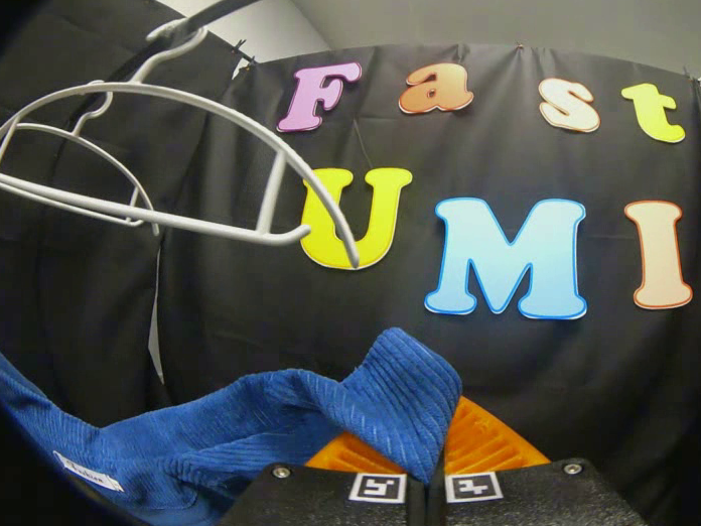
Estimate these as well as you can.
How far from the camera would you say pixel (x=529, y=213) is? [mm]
About 676 millimeters from the camera.
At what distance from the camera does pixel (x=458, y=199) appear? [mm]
761 millimeters or so.
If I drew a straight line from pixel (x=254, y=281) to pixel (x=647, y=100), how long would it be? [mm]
Around 1384 millimeters.
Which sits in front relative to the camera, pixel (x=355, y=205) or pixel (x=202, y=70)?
Pretty sure it's pixel (x=355, y=205).
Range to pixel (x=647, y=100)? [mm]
About 543 millimeters from the camera.
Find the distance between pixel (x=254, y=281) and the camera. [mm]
940 millimeters from the camera.
